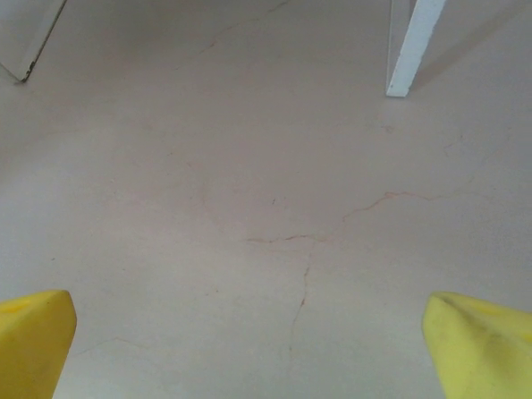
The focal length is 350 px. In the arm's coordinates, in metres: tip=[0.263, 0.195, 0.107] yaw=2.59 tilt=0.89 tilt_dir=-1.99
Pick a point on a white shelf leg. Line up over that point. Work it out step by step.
White shelf leg: pixel (421, 27)
Spot straight below the gripper: (276, 323)
Gap right in the picture ~ 0.076 m
Gap up in the picture ~ 0.128 m
Picture right, in the arm's axes = (cos(yaw), sin(yaw)) = (cos(2.59), sin(2.59)) = (-0.852, 0.524)
Picture up, in the arm's axes = (-sin(yaw), cos(yaw)) = (-0.524, -0.852)
Move = gap right * picture right + gap up * picture up = 0.076 * (-0.852, 0.524) + 0.128 * (-0.524, -0.852) = (-0.132, -0.069) m
New position = tip + move = (0.263, 0.195) + (-0.132, -0.069) = (0.131, 0.126) m
Length of the move = sqrt((-0.132)**2 + (-0.069)**2) = 0.149 m
Lined up to begin with (within 0.02 m)? 0.149 >= 0.02, so no
